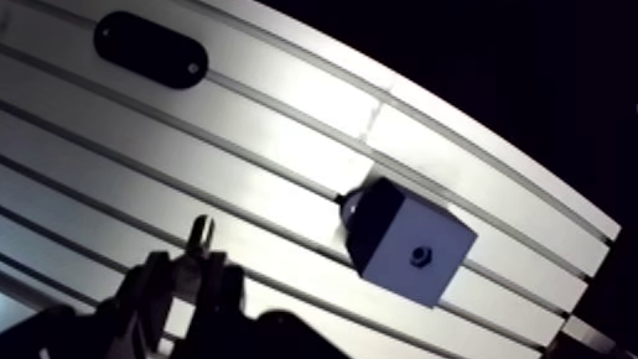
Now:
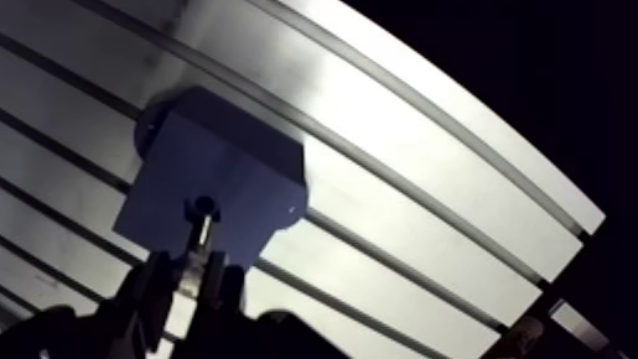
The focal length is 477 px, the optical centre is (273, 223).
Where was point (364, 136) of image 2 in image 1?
[480, 198]
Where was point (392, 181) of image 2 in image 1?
[494, 224]
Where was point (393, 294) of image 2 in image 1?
[498, 299]
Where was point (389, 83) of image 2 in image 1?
[491, 162]
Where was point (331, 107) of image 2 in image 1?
[461, 181]
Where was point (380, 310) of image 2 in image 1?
[491, 312]
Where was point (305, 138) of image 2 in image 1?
[446, 203]
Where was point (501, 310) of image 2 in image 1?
[562, 300]
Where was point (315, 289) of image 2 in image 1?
[448, 305]
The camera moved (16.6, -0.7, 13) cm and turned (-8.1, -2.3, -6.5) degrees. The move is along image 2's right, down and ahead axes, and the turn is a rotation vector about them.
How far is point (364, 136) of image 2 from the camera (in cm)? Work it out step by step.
In image 1: (480, 198)
Lens distortion: too large to triangulate
Depth ≈ 28.5 cm
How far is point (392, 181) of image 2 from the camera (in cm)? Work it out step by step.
In image 1: (494, 224)
Lens distortion: too large to triangulate
Depth ≈ 30.4 cm
